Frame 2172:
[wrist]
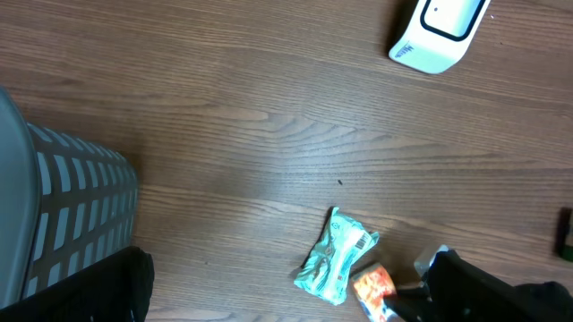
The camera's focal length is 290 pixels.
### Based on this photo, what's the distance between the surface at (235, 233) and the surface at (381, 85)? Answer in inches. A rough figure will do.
approximately 12 inches

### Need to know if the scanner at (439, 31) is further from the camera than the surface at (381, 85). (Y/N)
N

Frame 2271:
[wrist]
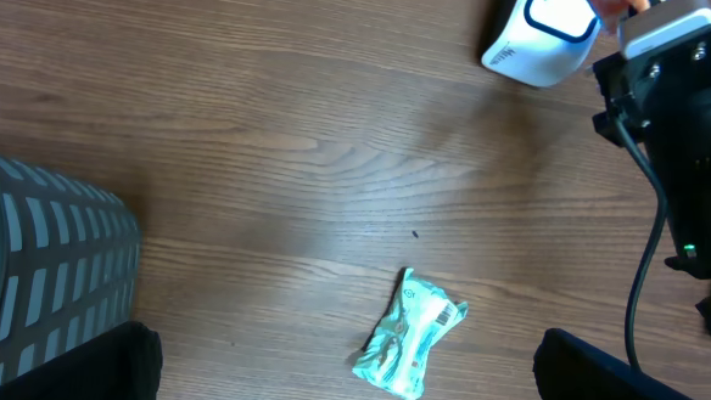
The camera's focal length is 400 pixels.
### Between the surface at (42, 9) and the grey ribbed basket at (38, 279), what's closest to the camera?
the grey ribbed basket at (38, 279)

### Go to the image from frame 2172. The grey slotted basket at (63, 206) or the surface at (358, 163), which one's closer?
the grey slotted basket at (63, 206)

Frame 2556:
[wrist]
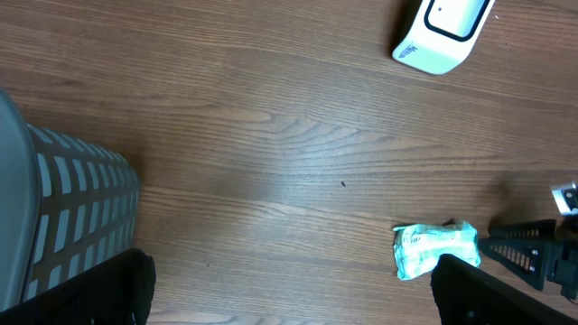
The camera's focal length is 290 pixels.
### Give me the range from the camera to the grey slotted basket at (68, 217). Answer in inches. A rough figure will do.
approximately 8 inches

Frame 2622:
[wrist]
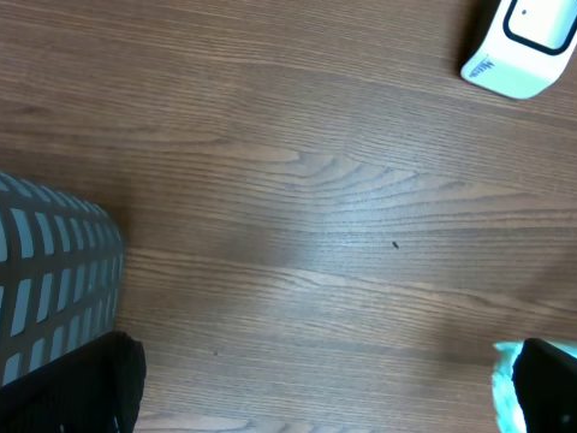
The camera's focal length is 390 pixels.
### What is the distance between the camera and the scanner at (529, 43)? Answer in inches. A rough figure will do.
approximately 14 inches

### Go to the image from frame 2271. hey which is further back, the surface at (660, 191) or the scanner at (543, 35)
the scanner at (543, 35)

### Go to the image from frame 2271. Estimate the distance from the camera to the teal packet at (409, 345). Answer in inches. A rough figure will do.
approximately 15 inches

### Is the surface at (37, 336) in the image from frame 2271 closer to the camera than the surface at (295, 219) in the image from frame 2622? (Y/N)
Y

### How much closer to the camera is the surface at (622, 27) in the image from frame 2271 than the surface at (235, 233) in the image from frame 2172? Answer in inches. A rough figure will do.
6 inches

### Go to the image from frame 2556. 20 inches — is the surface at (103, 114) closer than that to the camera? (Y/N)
Y

